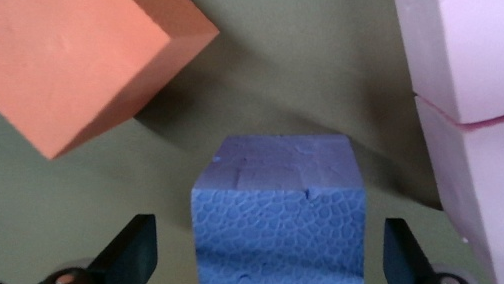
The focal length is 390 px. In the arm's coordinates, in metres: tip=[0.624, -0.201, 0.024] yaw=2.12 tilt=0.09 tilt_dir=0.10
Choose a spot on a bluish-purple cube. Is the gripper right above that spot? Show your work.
Bluish-purple cube: at (279, 201)
Spot straight below the gripper: (270, 237)
Gap right in the image: about 0.007 m
Gap up in the image: about 0.031 m
Image right, in the arm's axes = (cos(yaw), sin(yaw)) = (cos(2.12), sin(2.12)) = (-0.522, 0.853)
Image up, in the arm's axes = (-sin(yaw), cos(yaw)) = (-0.853, -0.522)
Move = gap right * image right + gap up * image up = 0.007 * (-0.522, 0.853) + 0.031 * (-0.853, -0.522) = (-0.030, -0.010) m
New position = tip + move = (0.624, -0.201) + (-0.030, -0.010) = (0.594, -0.211) m
Distance to move = sqrt((-0.030)^2 + (-0.010)^2) = 0.032 m
Lined up (within 0.02 m)? 0.032 >= 0.02, so no
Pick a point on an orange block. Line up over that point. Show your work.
Orange block: at (84, 29)
Spot straight below the gripper: (270, 237)
Gap right in the image: about -0.053 m
Gap up in the image: about 0.089 m
Image right, in the arm's axes = (cos(yaw), sin(yaw)) = (cos(2.12), sin(2.12)) = (-0.522, 0.853)
Image up, in the arm's axes = (-sin(yaw), cos(yaw)) = (-0.853, -0.522)
Move = gap right * image right + gap up * image up = -0.053 * (-0.522, 0.853) + 0.089 * (-0.853, -0.522) = (-0.048, -0.092) m
New position = tip + move = (0.624, -0.201) + (-0.048, -0.092) = (0.576, -0.293) m
Distance to move = sqrt((-0.048)^2 + (-0.092)^2) = 0.104 m
Lined up before the move (within 0.02 m)? 0.104 >= 0.02, so no
